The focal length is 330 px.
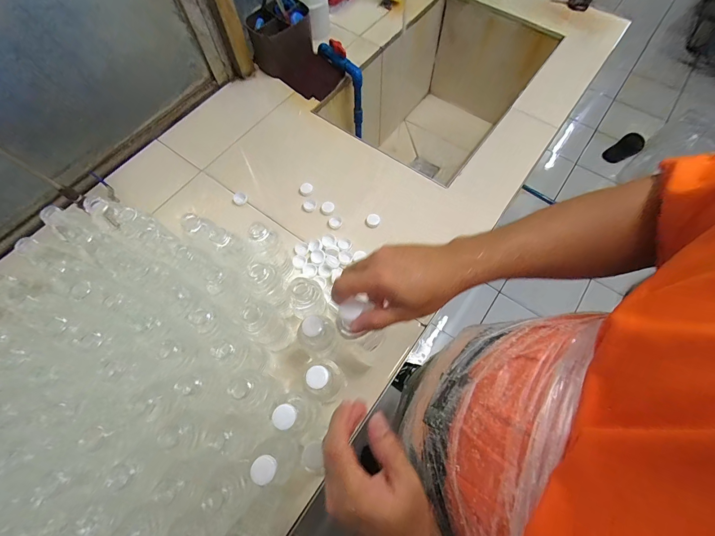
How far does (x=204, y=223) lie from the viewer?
51.0 cm

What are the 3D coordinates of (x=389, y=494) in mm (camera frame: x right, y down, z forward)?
(26, 181, 260)

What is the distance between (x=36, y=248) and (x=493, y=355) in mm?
653

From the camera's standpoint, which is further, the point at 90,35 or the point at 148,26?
the point at 148,26

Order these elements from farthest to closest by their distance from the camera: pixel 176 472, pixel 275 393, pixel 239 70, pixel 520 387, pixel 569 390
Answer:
pixel 239 70 → pixel 275 393 → pixel 176 472 → pixel 520 387 → pixel 569 390

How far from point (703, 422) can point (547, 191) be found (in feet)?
8.828

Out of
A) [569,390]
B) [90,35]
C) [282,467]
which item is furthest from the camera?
[90,35]

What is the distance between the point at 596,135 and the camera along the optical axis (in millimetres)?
2103

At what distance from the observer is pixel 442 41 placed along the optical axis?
4.277ft

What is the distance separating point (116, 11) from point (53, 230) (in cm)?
43.5

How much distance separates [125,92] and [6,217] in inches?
13.74

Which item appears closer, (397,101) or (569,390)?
(569,390)

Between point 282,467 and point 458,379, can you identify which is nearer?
point 458,379

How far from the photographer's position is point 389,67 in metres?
1.310

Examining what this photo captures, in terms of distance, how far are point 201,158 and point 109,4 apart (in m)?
0.460

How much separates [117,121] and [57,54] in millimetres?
150

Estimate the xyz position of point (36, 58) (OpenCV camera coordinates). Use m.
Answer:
(-0.566, -0.370, 0.574)

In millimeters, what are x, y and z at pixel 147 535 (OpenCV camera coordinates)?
(-224, 286, 347)

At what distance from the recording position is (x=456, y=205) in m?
0.771

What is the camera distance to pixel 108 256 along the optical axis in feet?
1.557

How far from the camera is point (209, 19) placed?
74.8 centimetres

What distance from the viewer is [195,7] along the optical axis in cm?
71.9

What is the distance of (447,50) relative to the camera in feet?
4.344
